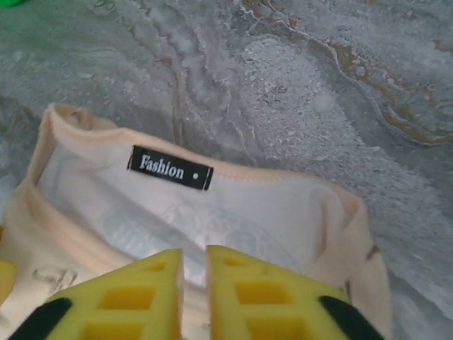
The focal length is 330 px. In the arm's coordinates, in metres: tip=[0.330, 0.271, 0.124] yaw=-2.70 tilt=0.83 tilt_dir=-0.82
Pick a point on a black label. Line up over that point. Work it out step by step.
Black label: at (156, 164)
Going straight down, the gripper lands at: (253, 258)
Offset right in the picture ≈ -0.046 m
Offset up in the picture ≈ 0.053 m
Picture right, in the arm's axes = (cos(yaw), sin(yaw)) = (cos(-2.70), sin(-2.70)) = (-0.904, -0.427)
Picture up, in the arm's axes = (-sin(yaw), cos(yaw)) = (0.427, -0.904)
Move = offset right × picture right + offset up × picture up = -0.046 × (-0.904, -0.427) + 0.053 × (0.427, -0.904) = (0.064, -0.028) m
Target = tip + move = (0.330, 0.271) + (0.064, -0.028) = (0.394, 0.243) m
Length of the move = √(0.064² + (-0.028)²) = 0.070 m
Lined up before the move (within 0.02 m)? 0.070 ≥ 0.02, so no
